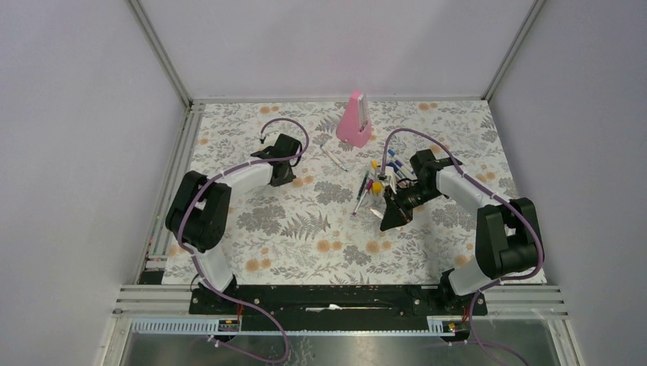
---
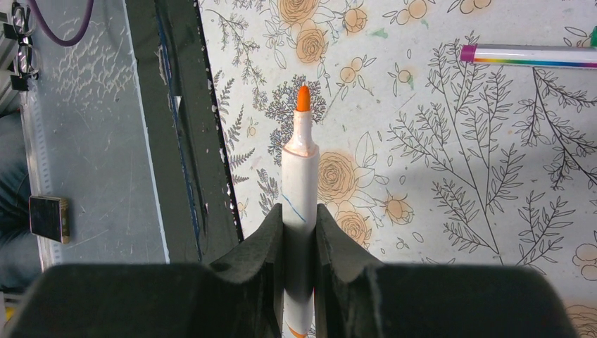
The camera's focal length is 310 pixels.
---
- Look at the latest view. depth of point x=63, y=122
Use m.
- Close to 0.516 meters.
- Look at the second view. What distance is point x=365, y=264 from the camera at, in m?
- Roughly 0.076 meters.
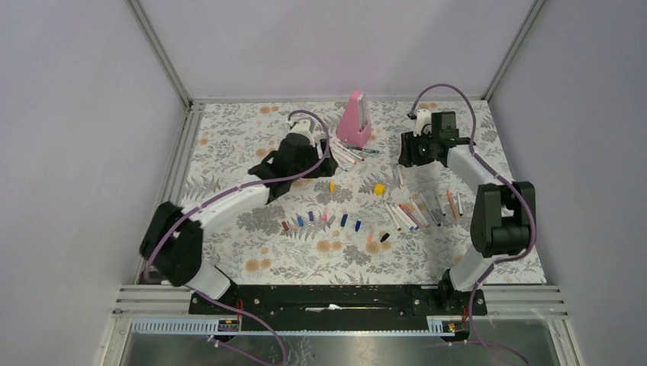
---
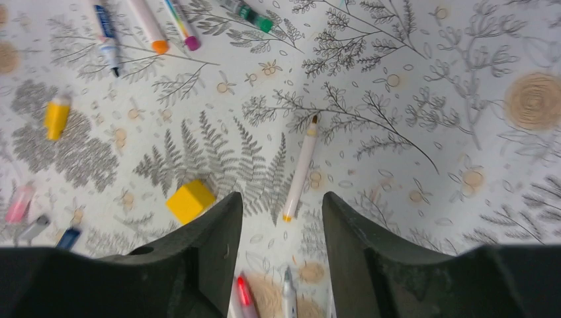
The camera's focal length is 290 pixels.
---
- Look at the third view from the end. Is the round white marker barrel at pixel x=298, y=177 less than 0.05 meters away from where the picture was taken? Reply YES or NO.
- NO
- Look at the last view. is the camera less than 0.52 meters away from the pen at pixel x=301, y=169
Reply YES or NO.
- YES
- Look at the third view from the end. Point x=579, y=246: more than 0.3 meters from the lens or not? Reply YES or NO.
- NO
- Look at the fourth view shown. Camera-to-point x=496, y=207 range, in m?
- Approximately 0.211 meters.
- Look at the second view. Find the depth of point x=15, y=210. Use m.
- Point x=15, y=210 sits about 0.799 meters away.
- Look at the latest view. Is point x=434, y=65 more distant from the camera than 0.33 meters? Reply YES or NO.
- NO
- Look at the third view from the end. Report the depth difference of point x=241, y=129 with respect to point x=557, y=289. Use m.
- Around 0.124 meters deeper.
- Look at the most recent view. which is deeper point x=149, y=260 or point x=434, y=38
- The farther one is point x=434, y=38.
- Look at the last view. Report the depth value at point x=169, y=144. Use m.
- The camera is 0.254 meters from point x=169, y=144.
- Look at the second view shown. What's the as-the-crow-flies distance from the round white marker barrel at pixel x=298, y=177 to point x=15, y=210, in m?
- The distance is about 1.032 meters.
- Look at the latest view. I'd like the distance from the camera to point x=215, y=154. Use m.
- It's roughly 0.247 meters from the lens.
